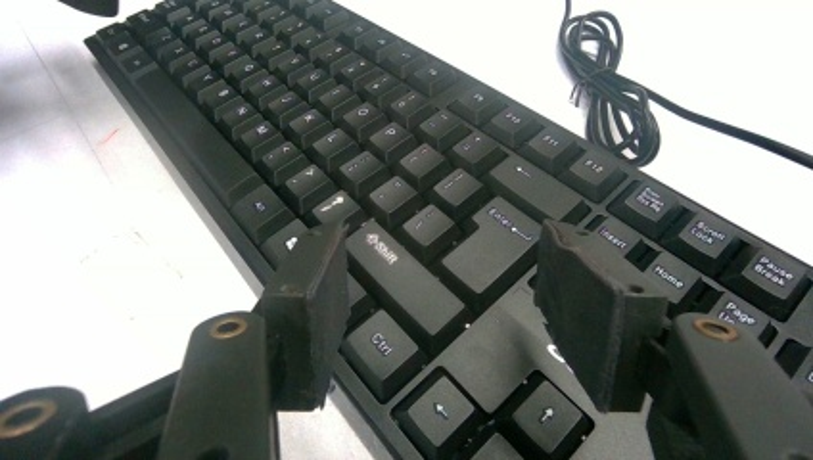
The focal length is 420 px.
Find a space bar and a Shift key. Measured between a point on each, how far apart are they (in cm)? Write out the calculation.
Space bar: pixel (227, 173), depth ≈ 16.8 cm
Shift key: pixel (422, 303), depth ≈ 12.7 cm
Difference in the image plane ≈ 9.0 cm
Depth difference = 16.8 - 12.7 = 4.1 cm
Distance = sqrt(difference in the image plane^2 + depth difference^2) = sqrt(9.0^2 + 4.1^2) = 9.9 cm
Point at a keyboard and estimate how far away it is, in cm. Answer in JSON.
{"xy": [317, 125], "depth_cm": 17.7}
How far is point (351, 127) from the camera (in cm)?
17.5
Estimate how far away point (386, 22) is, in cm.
26.4
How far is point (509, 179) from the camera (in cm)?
15.0
